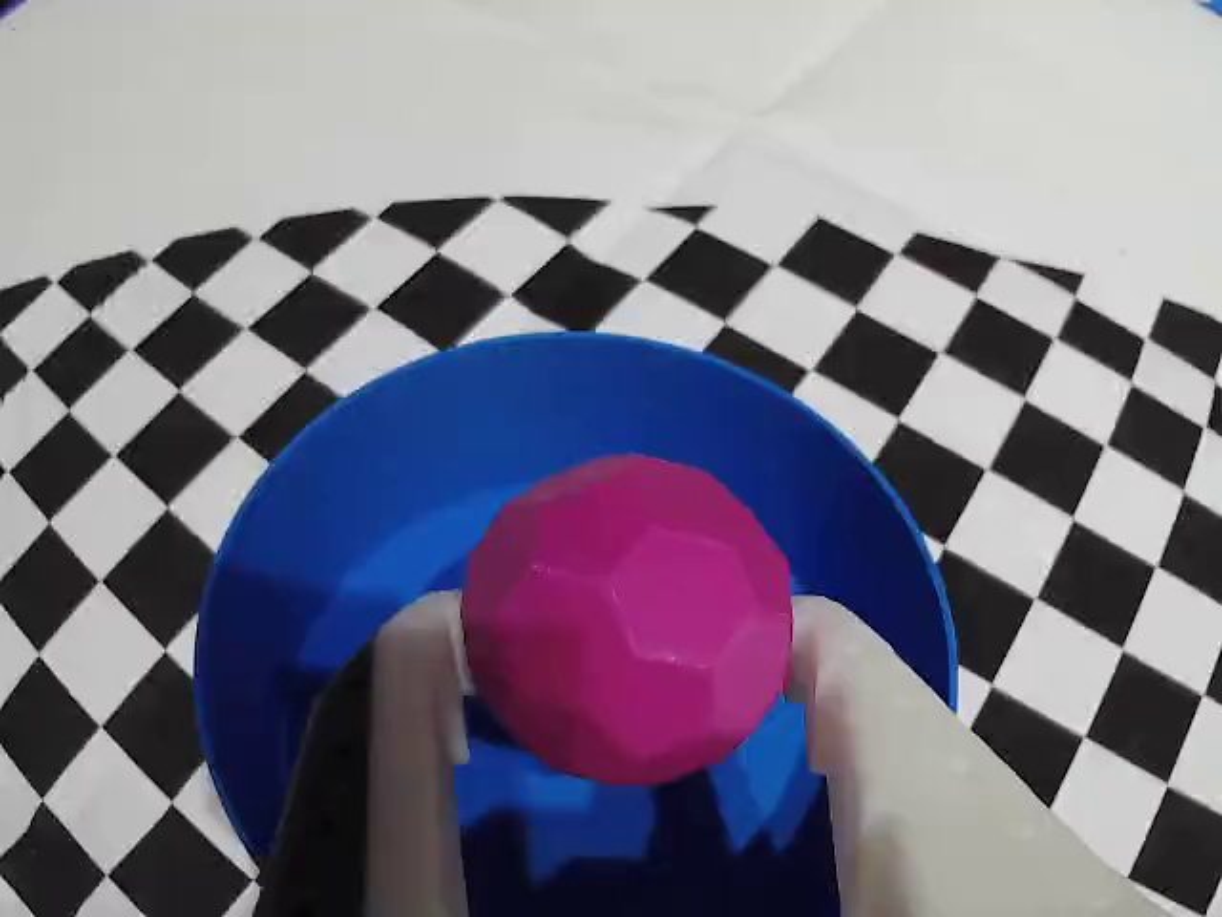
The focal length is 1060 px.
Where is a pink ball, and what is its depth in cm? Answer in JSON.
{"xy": [631, 616], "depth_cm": 10.4}
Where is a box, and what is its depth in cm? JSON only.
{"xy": [552, 411], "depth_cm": 16.9}
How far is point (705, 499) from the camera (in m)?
0.117
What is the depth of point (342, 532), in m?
0.163
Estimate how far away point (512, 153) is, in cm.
23.7
